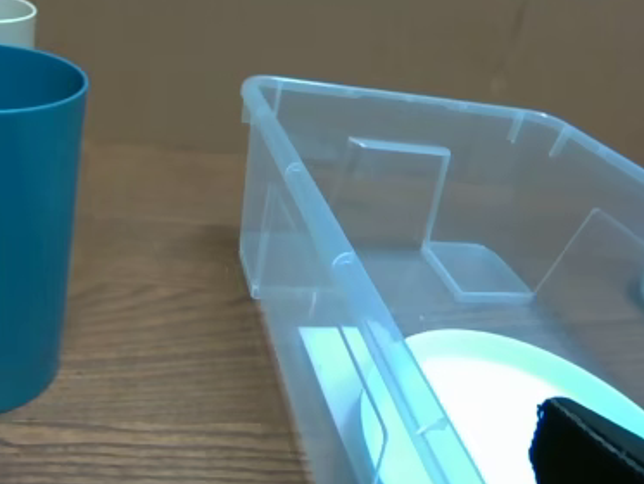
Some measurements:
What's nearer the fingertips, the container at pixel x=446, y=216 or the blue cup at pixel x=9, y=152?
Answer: The blue cup
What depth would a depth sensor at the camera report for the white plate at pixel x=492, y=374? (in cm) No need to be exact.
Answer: About 34 centimeters
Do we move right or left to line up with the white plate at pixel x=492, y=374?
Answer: Right
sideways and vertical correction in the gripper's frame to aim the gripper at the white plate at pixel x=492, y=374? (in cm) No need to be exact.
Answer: Right 14 centimeters, then down 16 centimeters
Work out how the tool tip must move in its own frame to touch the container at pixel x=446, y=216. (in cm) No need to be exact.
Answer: Right 16 centimeters, then down 15 centimeters, then forward 38 centimeters
